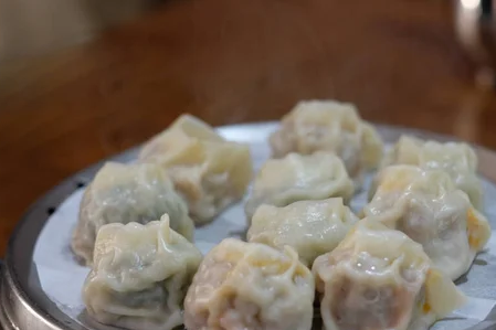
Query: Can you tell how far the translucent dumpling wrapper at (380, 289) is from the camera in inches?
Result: 16.3
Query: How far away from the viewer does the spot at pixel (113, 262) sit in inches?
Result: 17.1
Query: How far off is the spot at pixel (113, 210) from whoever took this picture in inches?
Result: 18.6
